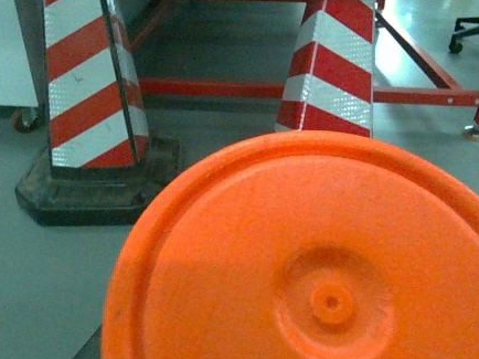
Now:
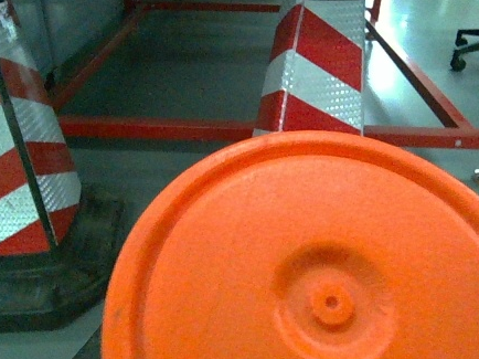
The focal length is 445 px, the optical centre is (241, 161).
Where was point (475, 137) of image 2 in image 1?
[464, 95]
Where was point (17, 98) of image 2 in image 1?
[118, 44]
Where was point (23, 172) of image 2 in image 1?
[120, 101]
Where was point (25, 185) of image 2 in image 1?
[121, 111]
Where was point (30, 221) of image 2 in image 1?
[121, 140]
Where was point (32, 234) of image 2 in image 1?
[122, 151]
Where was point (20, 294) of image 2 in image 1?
[112, 196]
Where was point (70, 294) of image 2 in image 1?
[149, 197]
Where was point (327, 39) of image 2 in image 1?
[348, 2]
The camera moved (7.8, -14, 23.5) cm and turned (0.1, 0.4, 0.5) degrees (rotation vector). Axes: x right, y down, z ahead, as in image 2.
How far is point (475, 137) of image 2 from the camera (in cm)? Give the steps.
Match in image 1: (464, 95)
Lens distortion: small
Corrected for the turn = (464, 95) rotated by (-0.1, -0.4, -0.5) degrees = (459, 94)
Disparity in y = 94 - 137 = -43 px
Pixels from centre = 94 - 161 = -67 px
Depth = (focal length · move down - pixels from centre · move ahead) / disparity = (445 · (-14) - (-67) · 23.5) / (-43) = (-6230 - (-1574.5)) / (-43) = -4655.5 / (-43) = 108.3 cm
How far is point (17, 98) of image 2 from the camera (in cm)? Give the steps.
Match in image 1: (118, 44)
Lens distortion: small
Corrected for the turn = (118, 44) rotated by (-0.1, -0.4, -0.5) degrees = (114, 46)
Disparity in x = 114 - 17 = 97 px
Pixels from centre = 114 - 241 = -127 px
Depth = (focal length · move right - pixels from centre · move ahead) / disparity = (445 · 7.8 - (-127) · 23.5) / 97 = (3471 - (-2984.5)) / 97 = 6455.5 / 97 = 66.6 cm
